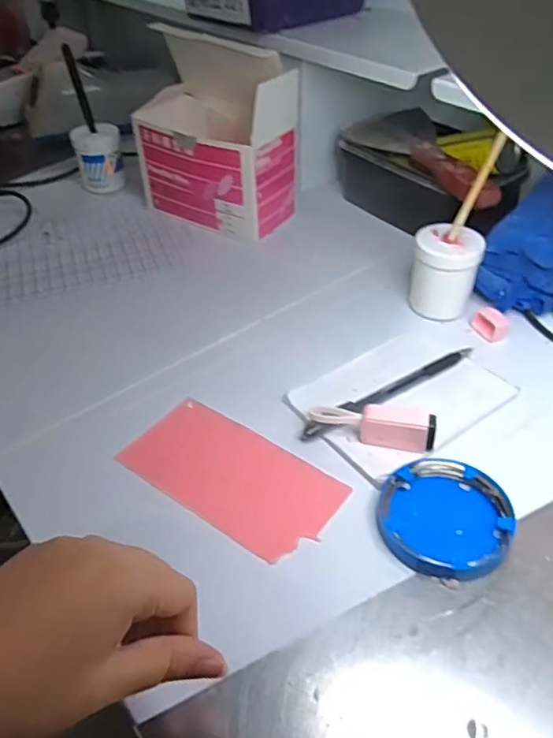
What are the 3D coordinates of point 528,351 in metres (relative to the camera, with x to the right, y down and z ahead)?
(0.207, -0.015, 0.485)

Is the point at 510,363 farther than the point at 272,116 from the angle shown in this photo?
No

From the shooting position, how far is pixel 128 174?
738 millimetres

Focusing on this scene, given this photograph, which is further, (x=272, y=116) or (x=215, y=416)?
(x=272, y=116)

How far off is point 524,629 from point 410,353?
0.755 feet

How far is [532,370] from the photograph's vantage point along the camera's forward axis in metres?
0.464

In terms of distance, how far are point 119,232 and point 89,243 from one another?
37mm

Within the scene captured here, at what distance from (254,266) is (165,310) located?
110mm

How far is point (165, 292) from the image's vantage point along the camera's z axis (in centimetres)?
56.7

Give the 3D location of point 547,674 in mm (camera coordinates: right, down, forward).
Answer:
(135, 152, 295)

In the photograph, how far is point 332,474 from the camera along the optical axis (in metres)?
0.397

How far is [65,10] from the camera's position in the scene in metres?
1.155

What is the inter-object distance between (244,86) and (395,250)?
8.58 inches

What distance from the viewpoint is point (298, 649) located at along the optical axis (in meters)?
0.310

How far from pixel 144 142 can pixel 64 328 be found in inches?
9.15

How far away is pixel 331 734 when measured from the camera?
0.920ft

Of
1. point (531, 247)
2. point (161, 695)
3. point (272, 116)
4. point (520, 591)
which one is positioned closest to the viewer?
point (161, 695)

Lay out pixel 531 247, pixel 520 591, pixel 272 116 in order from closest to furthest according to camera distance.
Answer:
pixel 520 591 → pixel 531 247 → pixel 272 116

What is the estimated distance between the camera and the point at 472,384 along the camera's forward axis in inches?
17.77

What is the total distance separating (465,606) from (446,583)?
0.051ft

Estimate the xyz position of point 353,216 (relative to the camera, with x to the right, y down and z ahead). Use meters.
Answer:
(0.084, -0.168, 0.651)

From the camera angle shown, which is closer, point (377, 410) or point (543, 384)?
point (377, 410)

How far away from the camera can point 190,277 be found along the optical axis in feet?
1.933
